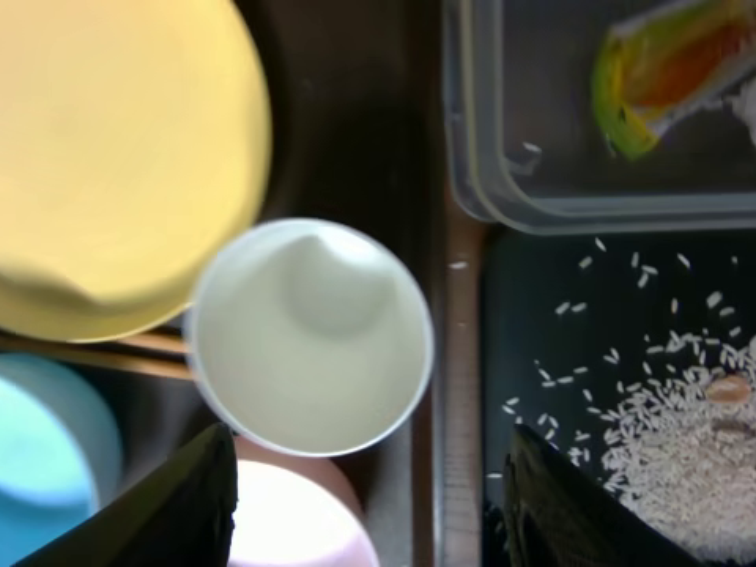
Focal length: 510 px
> Check the wrist cam and decide if the hand goes up or down to aim at the yellow plate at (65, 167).
[A] down [B] up
B
> Is the yellow plate located at the right of the gripper, in this picture?
[A] No [B] Yes
A
> Can you tell how far the yellow plate is from the camera?
[A] 0.064 metres [B] 0.033 metres [C] 0.122 metres [D] 0.234 metres
D
